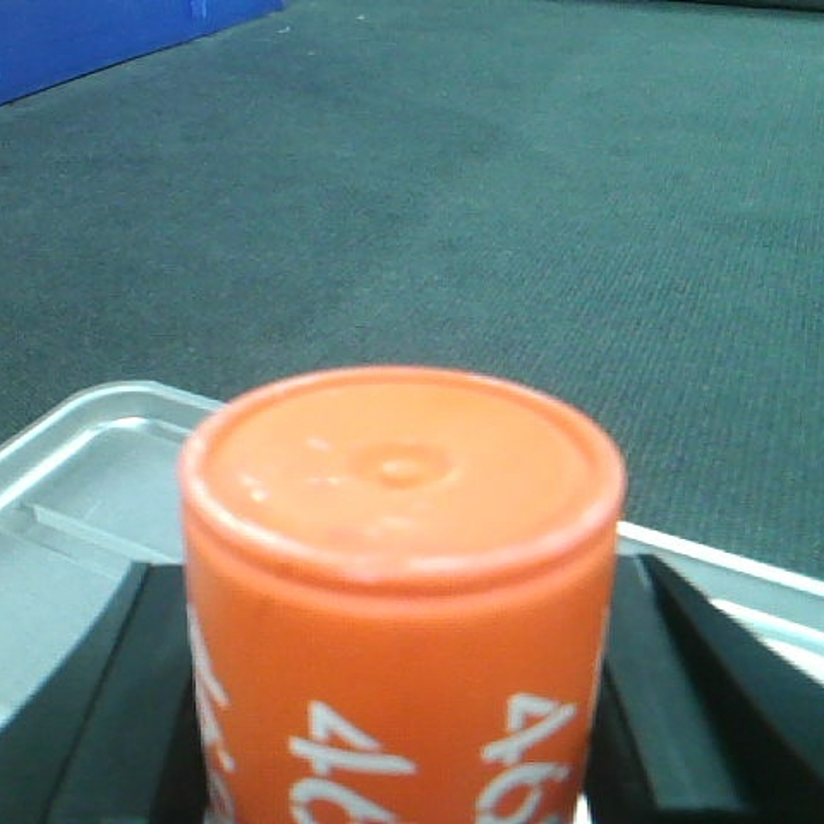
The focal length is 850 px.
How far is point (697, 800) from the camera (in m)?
0.072
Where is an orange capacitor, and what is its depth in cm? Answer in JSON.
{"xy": [400, 527], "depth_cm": 7.2}
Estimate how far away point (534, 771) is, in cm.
7.5
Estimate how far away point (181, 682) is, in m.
0.080
